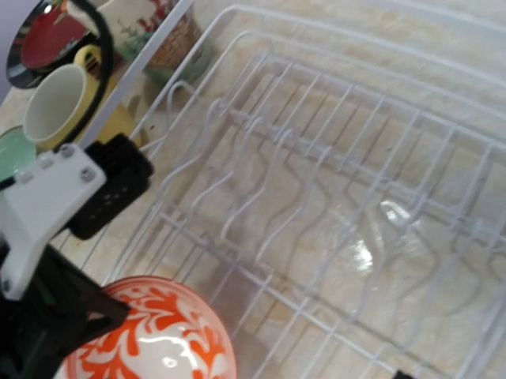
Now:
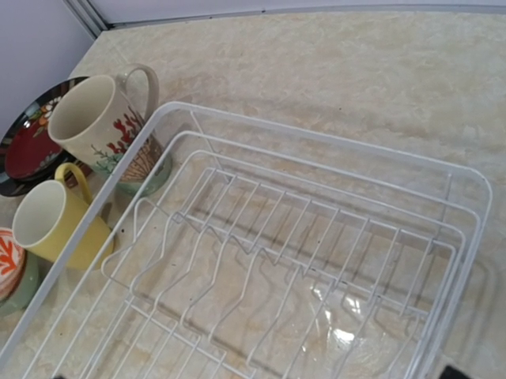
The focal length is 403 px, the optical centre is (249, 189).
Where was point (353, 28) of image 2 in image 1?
out of view
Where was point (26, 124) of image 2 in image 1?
[46, 10]
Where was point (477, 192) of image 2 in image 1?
out of view
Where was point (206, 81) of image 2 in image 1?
out of view
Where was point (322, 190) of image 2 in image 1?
[395, 89]
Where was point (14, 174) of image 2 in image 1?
[31, 64]
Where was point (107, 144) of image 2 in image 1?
[138, 20]
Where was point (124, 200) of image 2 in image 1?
[154, 92]
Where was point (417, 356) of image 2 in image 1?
[501, 298]
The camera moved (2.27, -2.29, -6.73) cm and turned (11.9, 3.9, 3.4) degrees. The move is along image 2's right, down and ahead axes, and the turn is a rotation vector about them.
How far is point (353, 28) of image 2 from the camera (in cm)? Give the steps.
Same point in image 1: out of view, so can't triangulate
Depth ~ 52.3 cm
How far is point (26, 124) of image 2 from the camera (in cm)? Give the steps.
Same point in image 1: (46, 10)
Lens distortion: too large to triangulate
Depth ~ 60.3 cm
